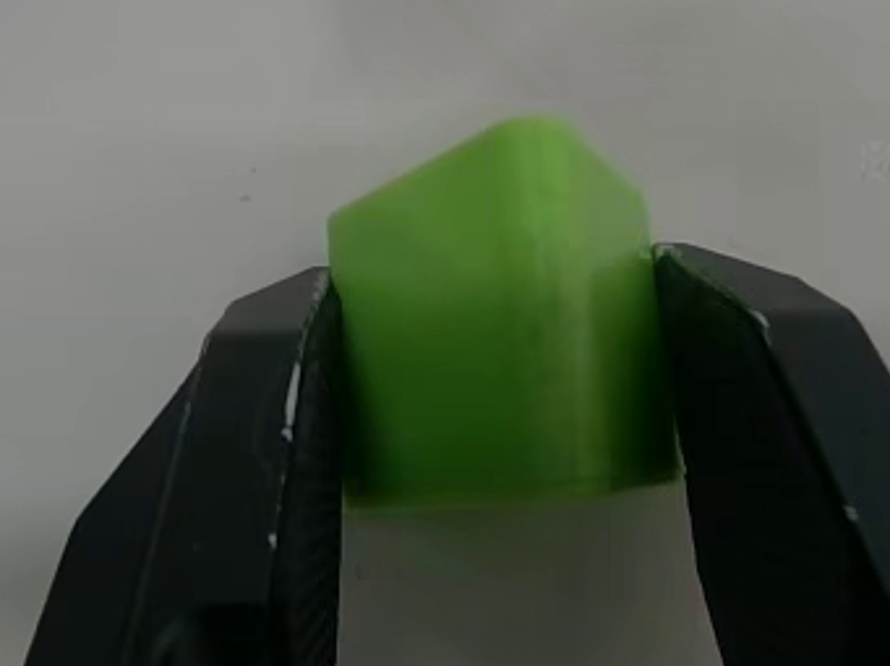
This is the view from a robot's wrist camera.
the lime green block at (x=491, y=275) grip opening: 27 millimeters
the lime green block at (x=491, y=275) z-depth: 80 millimeters
